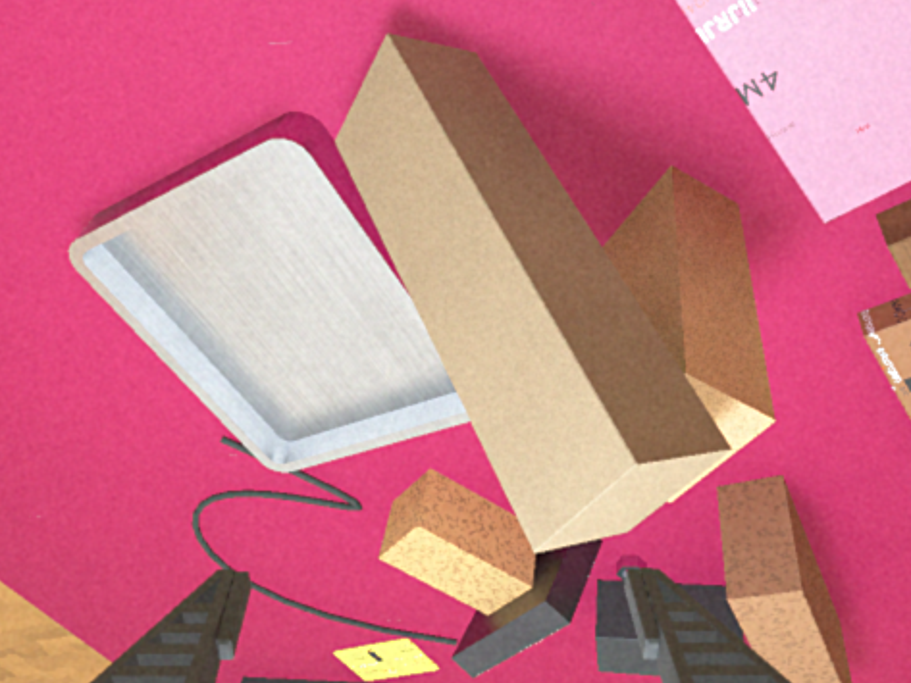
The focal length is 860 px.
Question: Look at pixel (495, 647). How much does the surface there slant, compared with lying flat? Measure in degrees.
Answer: 18 deg.

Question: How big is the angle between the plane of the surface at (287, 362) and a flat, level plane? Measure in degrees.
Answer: 0 deg.

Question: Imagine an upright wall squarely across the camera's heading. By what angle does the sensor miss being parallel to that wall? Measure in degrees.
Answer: 48 deg.

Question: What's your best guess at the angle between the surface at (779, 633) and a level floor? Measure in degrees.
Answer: 0 deg.

